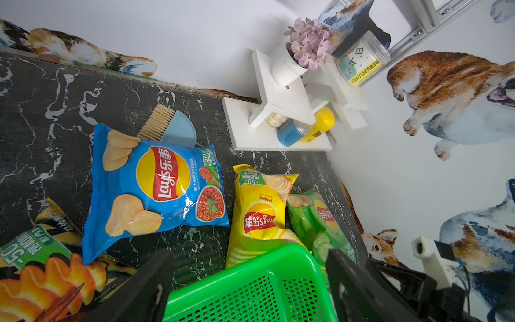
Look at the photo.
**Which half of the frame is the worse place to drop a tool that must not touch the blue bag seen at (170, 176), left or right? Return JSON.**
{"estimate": "left"}

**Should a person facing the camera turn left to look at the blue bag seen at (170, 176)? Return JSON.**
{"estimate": "no"}

